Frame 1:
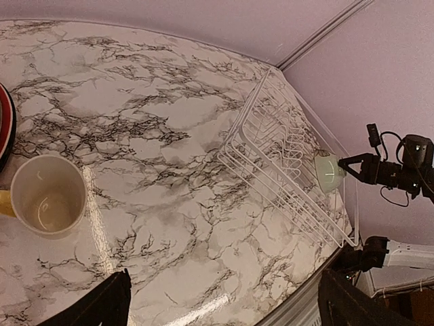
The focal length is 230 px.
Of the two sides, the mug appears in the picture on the left.
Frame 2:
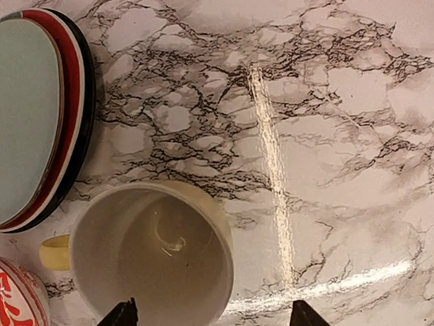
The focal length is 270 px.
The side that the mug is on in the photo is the left.
